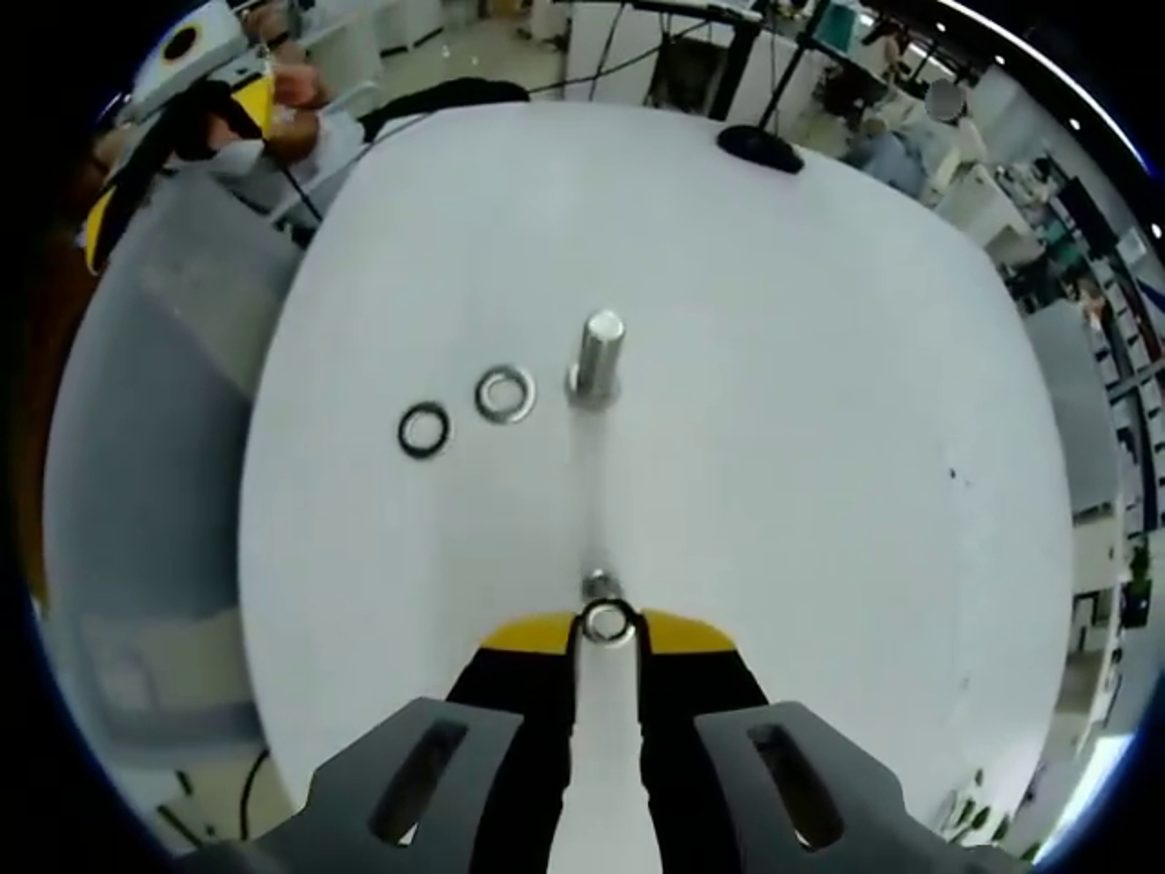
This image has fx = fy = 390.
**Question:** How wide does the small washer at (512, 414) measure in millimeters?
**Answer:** 35

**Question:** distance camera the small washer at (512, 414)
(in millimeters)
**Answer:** 216

